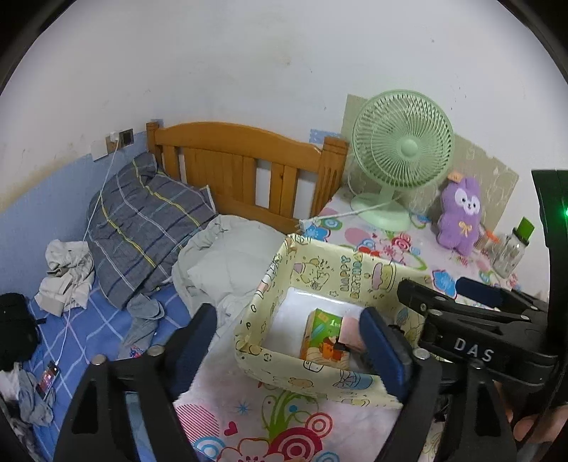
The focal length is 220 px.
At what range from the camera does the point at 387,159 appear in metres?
0.356

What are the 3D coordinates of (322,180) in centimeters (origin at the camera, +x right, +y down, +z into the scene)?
(11.1, -20.8, 63.4)

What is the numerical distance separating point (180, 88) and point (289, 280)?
3.080 ft

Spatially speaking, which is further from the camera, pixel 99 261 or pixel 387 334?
pixel 99 261

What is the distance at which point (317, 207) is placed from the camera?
0.702 m

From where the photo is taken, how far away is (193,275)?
454 mm

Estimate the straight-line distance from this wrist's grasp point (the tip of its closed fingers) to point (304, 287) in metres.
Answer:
0.174

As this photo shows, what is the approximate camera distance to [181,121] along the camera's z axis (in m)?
0.762

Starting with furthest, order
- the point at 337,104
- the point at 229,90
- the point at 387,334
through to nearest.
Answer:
the point at 229,90, the point at 337,104, the point at 387,334

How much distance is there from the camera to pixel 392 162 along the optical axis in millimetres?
354

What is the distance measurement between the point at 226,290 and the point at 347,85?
618 mm

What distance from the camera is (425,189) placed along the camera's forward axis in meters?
0.541

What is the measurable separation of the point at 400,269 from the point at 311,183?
512 millimetres

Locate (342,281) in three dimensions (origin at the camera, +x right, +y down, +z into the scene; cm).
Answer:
(7.2, 4.2, 27.3)

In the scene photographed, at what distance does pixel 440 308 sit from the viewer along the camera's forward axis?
9.8 centimetres

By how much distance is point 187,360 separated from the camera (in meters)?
0.073

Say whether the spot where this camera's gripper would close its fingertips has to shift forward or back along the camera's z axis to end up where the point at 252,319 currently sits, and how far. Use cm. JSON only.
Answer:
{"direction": "forward", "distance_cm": 4.5}

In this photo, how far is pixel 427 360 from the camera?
0.064 metres

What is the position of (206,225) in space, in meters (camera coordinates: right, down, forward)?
(-0.286, -0.082, 0.745)

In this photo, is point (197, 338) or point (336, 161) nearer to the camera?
point (197, 338)

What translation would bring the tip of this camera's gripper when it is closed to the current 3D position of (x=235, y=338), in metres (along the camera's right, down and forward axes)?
(-0.039, 0.034, 0.025)

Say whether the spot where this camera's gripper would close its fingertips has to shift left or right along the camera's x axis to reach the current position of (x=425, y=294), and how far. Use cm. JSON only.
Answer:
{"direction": "right", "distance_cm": 9.1}

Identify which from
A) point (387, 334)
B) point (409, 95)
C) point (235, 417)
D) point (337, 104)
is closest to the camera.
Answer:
point (387, 334)

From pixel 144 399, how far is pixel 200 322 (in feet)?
0.159

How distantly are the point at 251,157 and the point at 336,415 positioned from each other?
746 mm

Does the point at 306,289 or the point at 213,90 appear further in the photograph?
the point at 213,90

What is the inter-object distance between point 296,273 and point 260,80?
2.103 feet
